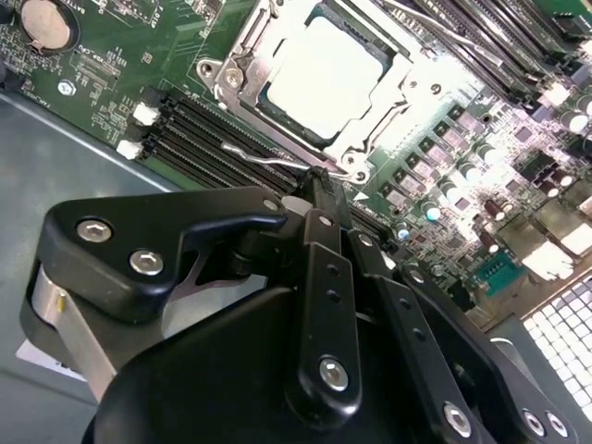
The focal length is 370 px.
Do you think pixel 355,79 or pixel 191,348 is closer to the camera? Reply in plain English.
=> Looking at pixel 355,79 and pixel 191,348, the camera sits closer to pixel 191,348.
The coin cell battery at 44,23 and pixel 356,364: which one is nearer to the camera? Reply in plain English.
=> In the depth comparison of the coin cell battery at 44,23 and pixel 356,364, the closer one is pixel 356,364.
How far would I have to move to get from the coin cell battery at 44,23 to the cpu at 323,68 in a straight line? Reply in plain English.
=> Measured in 3D, the distance from the coin cell battery at 44,23 to the cpu at 323,68 is 12.4 cm.
